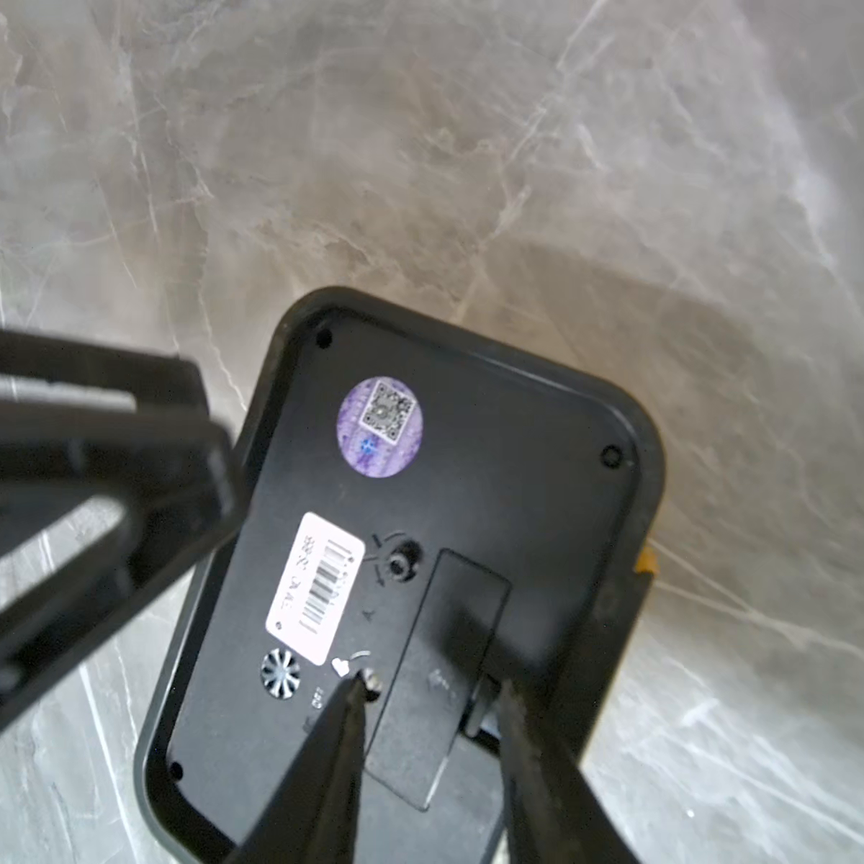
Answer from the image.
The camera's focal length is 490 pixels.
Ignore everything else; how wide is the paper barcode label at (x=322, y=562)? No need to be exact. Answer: 2 cm
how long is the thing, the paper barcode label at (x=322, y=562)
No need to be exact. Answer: 3 cm
